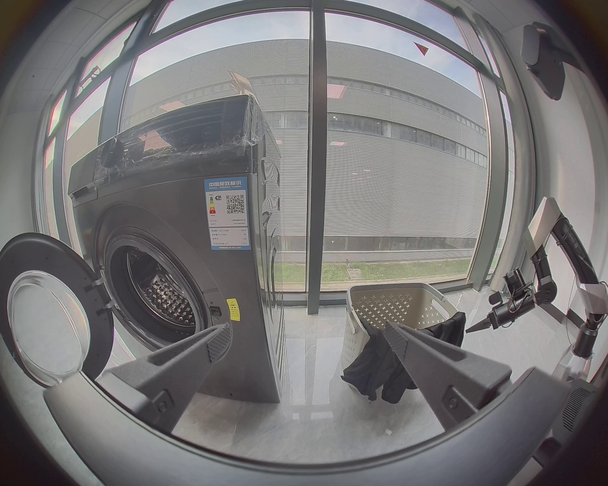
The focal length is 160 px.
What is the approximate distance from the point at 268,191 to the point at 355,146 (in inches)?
28.27

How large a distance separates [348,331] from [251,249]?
506 millimetres

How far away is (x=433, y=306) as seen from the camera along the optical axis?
53.8 centimetres

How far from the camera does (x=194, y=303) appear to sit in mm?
290

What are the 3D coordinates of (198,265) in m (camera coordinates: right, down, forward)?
(-0.189, 0.041, 0.262)

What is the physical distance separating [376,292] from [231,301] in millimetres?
555

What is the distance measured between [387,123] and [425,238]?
2.584 ft

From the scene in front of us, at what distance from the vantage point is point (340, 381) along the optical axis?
21.16 inches

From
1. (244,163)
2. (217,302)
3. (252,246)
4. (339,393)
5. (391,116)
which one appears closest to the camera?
(244,163)

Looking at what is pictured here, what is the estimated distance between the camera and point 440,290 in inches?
41.38

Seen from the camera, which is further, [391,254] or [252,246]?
[391,254]

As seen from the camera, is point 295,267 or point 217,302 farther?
point 295,267

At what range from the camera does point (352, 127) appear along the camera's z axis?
0.76m

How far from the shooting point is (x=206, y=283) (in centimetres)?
27.7

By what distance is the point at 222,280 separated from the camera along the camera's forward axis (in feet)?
0.88

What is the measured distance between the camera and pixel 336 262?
3.346 ft

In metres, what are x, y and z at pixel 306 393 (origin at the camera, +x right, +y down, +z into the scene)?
(0.008, 0.578, 0.495)

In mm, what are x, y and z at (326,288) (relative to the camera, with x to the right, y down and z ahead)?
(147, 302, 1073)

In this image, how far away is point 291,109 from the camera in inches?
27.87

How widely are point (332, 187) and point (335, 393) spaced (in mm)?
967

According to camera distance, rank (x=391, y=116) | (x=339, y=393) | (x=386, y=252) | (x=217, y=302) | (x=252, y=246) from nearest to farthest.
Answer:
(x=252, y=246) → (x=217, y=302) → (x=339, y=393) → (x=391, y=116) → (x=386, y=252)

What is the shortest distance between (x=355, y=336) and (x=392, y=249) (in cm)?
73.2

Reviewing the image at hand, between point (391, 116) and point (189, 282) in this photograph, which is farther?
point (391, 116)
